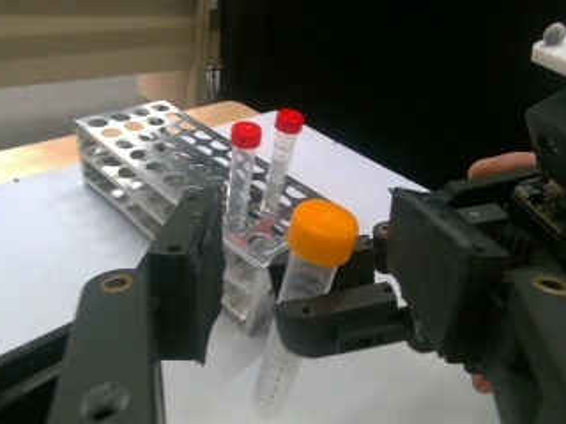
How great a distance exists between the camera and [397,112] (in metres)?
1.126

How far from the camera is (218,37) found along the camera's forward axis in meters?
1.730

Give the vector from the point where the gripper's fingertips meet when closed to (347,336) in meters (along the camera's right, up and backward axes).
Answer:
(0.015, -0.037, -0.009)

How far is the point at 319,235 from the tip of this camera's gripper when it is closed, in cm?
0.7

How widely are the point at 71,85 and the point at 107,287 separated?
8.507 feet

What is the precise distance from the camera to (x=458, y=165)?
102.8cm

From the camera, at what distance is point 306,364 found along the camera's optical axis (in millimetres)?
275

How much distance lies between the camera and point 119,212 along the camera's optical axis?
14.42 inches

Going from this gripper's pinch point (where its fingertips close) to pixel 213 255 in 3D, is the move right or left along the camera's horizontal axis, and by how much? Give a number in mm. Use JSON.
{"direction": "left", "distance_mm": 22}

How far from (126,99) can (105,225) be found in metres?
2.118

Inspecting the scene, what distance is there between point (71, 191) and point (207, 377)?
245 mm

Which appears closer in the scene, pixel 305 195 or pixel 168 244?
pixel 168 244

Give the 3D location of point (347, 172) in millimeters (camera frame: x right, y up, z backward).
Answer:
(85, 53, -516)

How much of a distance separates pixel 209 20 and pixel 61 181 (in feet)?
4.957

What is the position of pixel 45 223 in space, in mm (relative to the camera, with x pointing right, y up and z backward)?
(-216, -10, -337)

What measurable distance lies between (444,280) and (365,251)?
80mm

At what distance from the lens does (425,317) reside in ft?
0.293

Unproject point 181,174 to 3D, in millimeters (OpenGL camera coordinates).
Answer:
(-83, 31, -309)

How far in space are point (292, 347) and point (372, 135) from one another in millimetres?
1153

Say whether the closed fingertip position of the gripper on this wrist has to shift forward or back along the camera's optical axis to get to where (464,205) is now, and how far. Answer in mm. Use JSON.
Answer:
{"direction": "forward", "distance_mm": 43}

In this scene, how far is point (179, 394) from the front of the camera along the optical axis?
241 millimetres

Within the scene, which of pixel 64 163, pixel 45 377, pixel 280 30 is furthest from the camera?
pixel 280 30

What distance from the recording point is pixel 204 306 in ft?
0.271

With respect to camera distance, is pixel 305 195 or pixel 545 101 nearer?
pixel 545 101

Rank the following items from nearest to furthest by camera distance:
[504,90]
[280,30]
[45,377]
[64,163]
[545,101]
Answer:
[45,377] → [545,101] → [64,163] → [504,90] → [280,30]

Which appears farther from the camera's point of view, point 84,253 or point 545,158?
point 84,253

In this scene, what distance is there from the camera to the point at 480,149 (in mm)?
977
